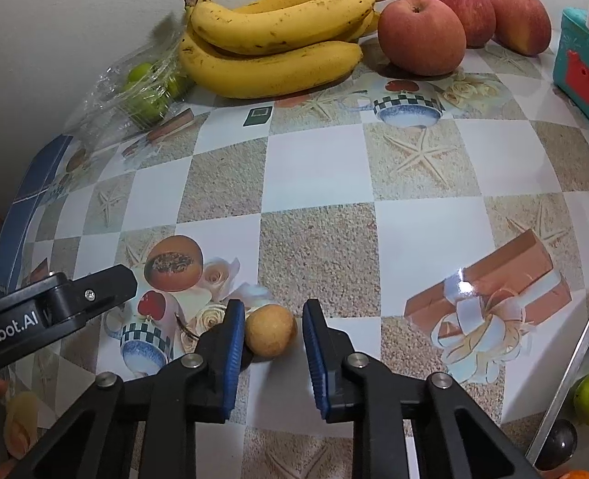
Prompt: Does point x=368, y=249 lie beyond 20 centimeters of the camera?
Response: No

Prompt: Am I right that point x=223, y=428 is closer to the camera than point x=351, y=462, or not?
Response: No

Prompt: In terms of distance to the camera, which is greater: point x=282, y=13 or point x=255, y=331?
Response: Point x=282, y=13

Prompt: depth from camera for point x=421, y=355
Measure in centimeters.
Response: Approximately 11.7 centimeters

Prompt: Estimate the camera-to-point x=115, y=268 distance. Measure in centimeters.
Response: Approximately 12.3 centimeters

